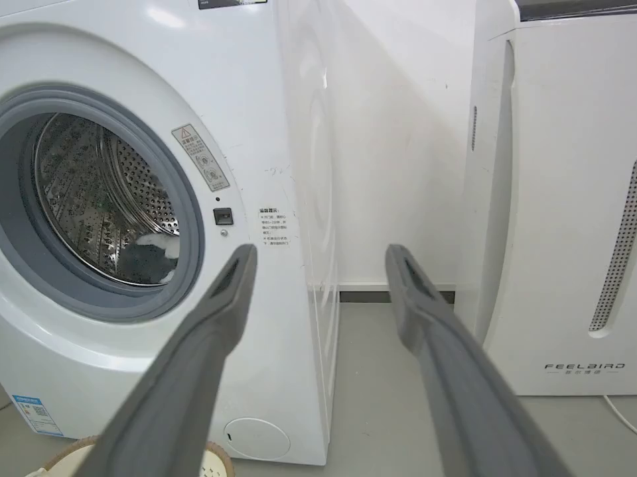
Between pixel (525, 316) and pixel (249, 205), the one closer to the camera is pixel (249, 205).
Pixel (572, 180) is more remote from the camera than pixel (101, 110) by 97 millimetres.
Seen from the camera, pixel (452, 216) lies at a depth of 872 millimetres.
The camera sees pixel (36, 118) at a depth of 432 millimetres.
